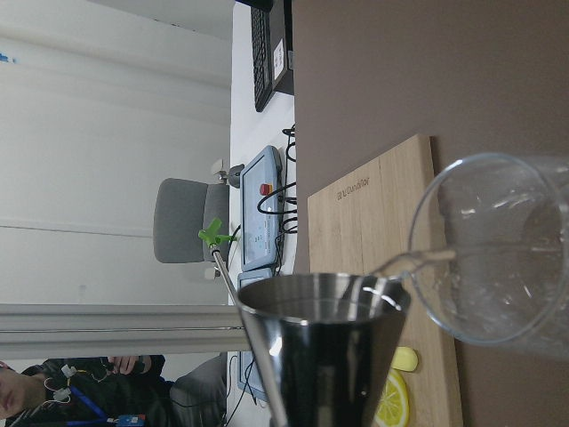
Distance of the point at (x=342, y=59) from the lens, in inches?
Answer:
23.8 inches
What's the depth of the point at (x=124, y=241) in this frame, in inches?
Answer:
93.5 inches
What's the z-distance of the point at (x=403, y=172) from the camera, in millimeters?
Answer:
436 millimeters
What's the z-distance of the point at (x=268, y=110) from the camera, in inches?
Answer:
44.7 inches
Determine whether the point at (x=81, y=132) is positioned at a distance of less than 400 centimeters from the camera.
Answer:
Yes
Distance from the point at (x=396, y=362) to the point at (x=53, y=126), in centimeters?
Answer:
248.6 centimeters
